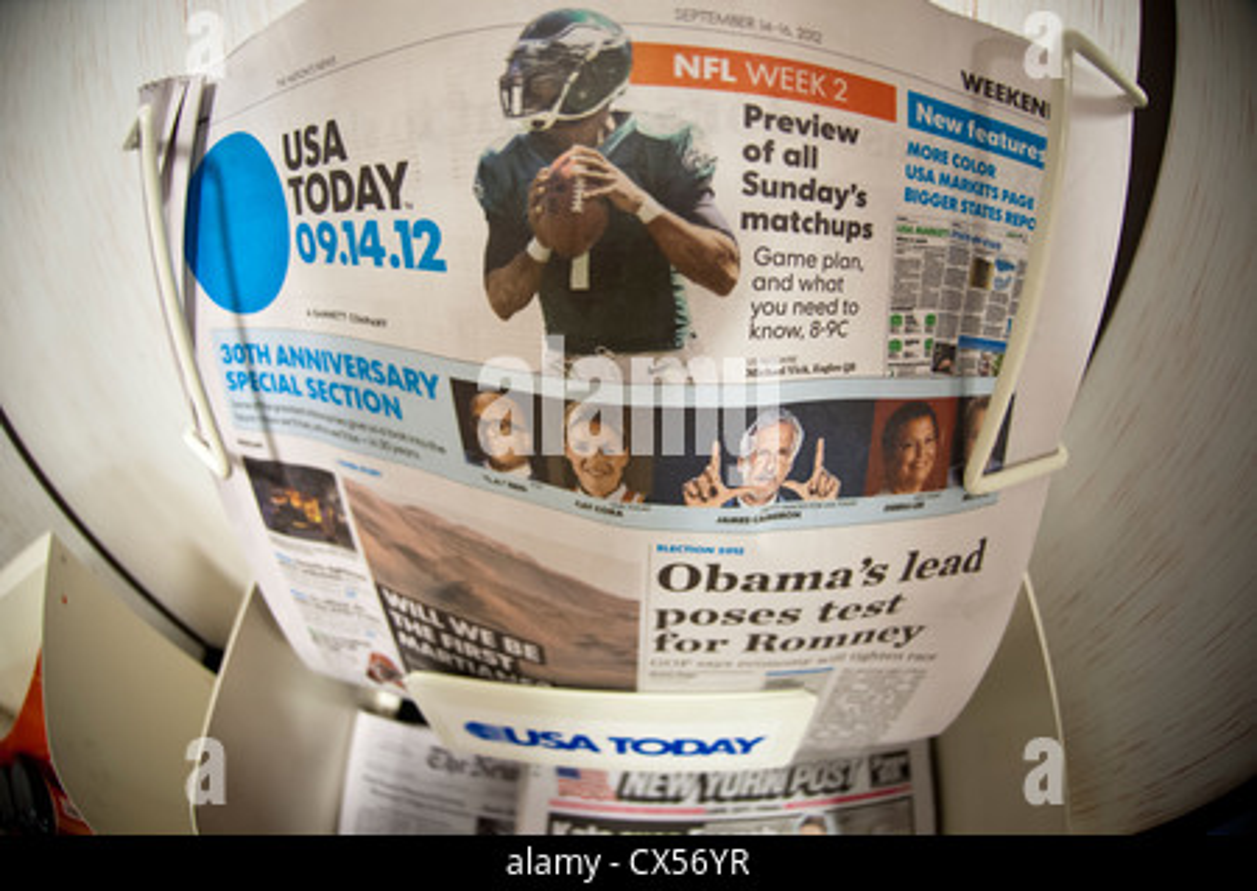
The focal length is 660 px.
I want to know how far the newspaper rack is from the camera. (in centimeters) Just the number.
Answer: 23.4
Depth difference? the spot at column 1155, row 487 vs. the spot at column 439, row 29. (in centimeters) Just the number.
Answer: 7.8
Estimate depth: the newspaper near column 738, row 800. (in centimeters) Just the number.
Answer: 30.4
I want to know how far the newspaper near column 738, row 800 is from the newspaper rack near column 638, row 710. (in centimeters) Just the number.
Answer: 10.8
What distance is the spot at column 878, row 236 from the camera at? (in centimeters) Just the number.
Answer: 18.8
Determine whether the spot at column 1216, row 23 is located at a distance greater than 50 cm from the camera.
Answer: No.
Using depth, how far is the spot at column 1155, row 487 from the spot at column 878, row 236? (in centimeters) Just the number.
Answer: 16.7
